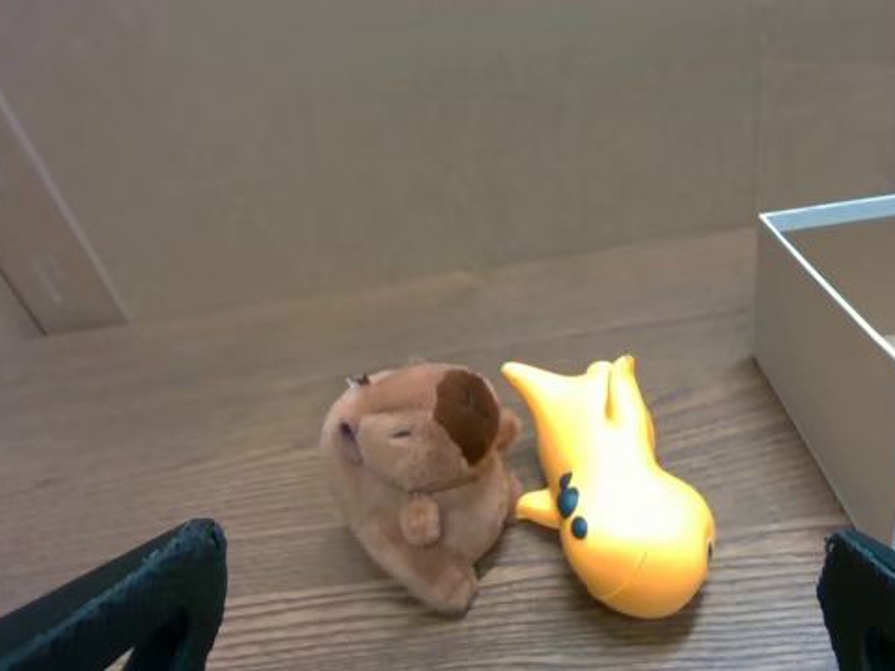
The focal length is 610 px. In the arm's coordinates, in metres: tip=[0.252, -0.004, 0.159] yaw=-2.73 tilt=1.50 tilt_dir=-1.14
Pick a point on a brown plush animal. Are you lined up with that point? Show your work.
Brown plush animal: at (418, 431)
Spot straight below the gripper: below the picture
Gap right in the picture ≈ -0.057 m
Gap up in the picture ≈ 0.129 m
Picture right, in the arm's axes = (cos(yaw), sin(yaw)) = (cos(-2.73), sin(-2.73)) = (-0.916, -0.400)
Picture up, in the arm's axes = (-sin(yaw), cos(yaw)) = (0.400, -0.916)
Move = gap right × picture right + gap up × picture up = -0.057 × (-0.916, -0.400) + 0.129 × (0.400, -0.916) = (0.104, -0.095) m
Goal = tip + move = (0.252, -0.004) + (0.104, -0.095) = (0.356, -0.099) m
Distance to move = √(0.104² + (-0.095)²) = 0.141 m
Lined up (within 0.02 m)? 0.141 ≥ 0.02, so no
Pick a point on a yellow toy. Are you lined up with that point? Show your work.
Yellow toy: at (633, 519)
Spot straight below the gripper: below the picture
Gap right in the picture ≈ 0.025 m
Gap up in the picture ≈ 0.104 m
Picture right, in the arm's axes = (cos(yaw), sin(yaw)) = (cos(-2.73), sin(-2.73)) = (-0.916, -0.400)
Picture up, in the arm's axes = (-sin(yaw), cos(yaw)) = (0.400, -0.916)
Move = gap right × picture right + gap up × picture up = 0.025 × (-0.916, -0.400) + 0.104 × (0.400, -0.916) = (0.019, -0.105) m
Goal = tip + move = (0.252, -0.004) + (0.019, -0.105) = (0.271, -0.109) m
Distance to move = √(0.019² + (-0.105)²) = 0.107 m
Lined up (within 0.02 m)? 0.107 ≥ 0.02, so no
